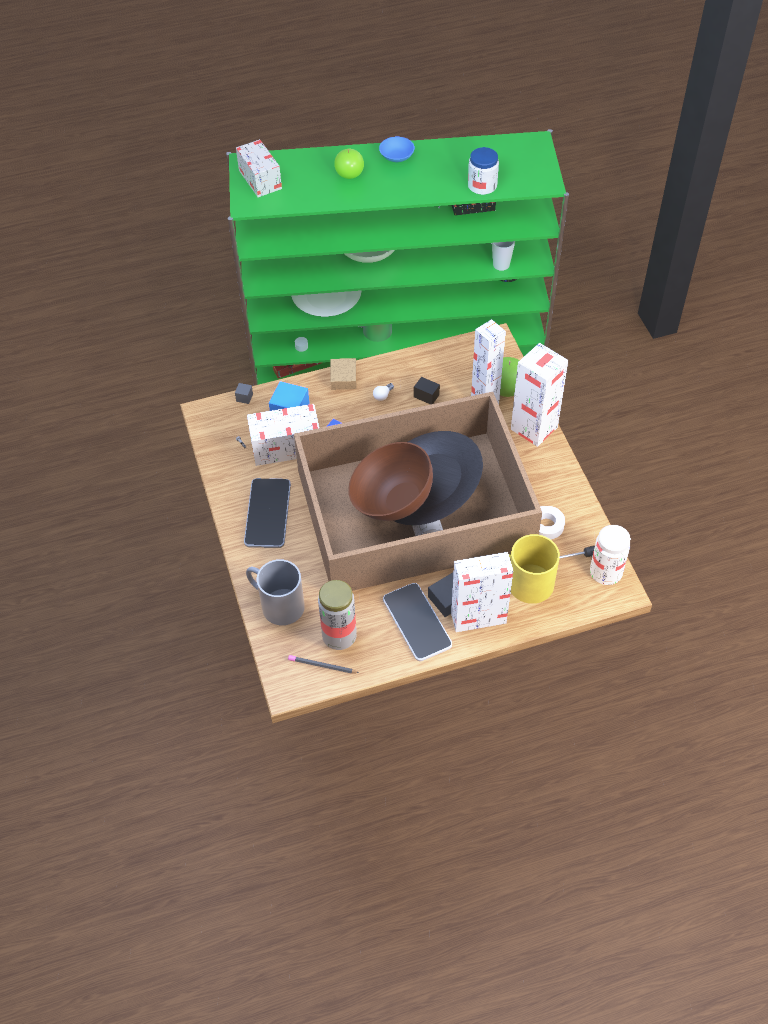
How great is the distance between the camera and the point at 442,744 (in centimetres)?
305.6

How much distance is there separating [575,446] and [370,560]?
1.51 metres

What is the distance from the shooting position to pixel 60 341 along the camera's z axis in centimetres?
386.1

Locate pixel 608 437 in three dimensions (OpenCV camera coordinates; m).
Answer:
(0.659, -0.219, 3.605)

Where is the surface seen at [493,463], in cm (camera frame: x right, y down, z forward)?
(21.9, -9.7, 245.3)

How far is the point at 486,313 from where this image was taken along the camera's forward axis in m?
3.50

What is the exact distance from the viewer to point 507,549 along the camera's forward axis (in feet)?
7.59

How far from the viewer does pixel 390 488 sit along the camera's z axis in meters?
2.35

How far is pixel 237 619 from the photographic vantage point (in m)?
3.27

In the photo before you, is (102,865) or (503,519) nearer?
(503,519)

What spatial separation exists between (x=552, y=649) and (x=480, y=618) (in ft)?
3.42

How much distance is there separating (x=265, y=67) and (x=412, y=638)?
3.14 m

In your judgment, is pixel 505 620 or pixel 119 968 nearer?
pixel 505 620

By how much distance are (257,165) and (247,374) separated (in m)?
0.79

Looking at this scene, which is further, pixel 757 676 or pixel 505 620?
pixel 757 676

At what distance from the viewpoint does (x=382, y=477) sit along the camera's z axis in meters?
2.35

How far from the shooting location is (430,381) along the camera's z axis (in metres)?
2.54
